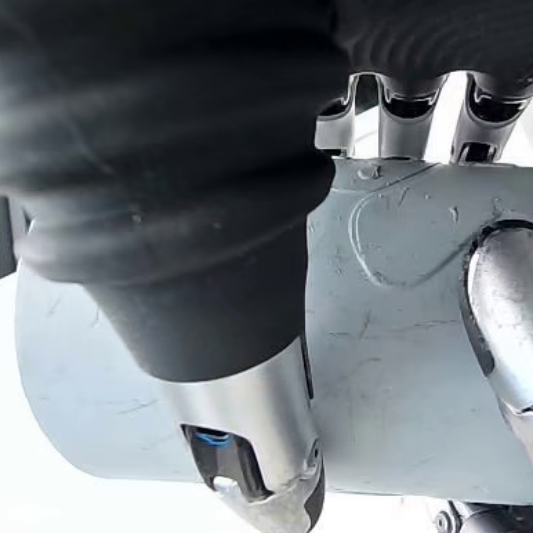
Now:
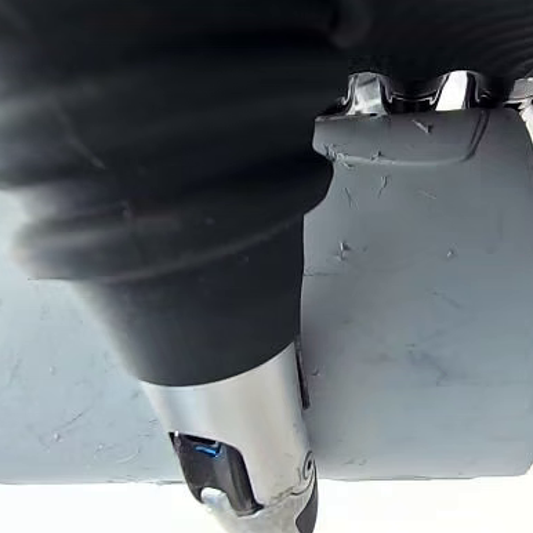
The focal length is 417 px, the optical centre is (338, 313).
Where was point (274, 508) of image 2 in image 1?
on the gripper
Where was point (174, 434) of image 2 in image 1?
on the gripper
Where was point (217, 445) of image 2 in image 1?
moved
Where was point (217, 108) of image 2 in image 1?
on the gripper
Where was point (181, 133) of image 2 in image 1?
on the gripper
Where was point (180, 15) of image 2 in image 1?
on the gripper
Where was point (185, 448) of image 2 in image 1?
on the gripper
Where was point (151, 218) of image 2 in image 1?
on the gripper
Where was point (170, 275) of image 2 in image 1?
on the gripper
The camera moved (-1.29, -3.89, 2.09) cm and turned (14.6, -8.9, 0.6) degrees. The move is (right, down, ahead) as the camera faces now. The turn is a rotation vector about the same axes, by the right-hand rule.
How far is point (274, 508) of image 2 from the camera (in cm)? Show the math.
Match in image 1: it moves with the camera, so can't triangulate
Estimated depth ≈ 7.6 cm
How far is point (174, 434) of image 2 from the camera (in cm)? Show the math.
Match in image 1: it moves with the camera, so can't triangulate
Estimated depth ≈ 7.4 cm
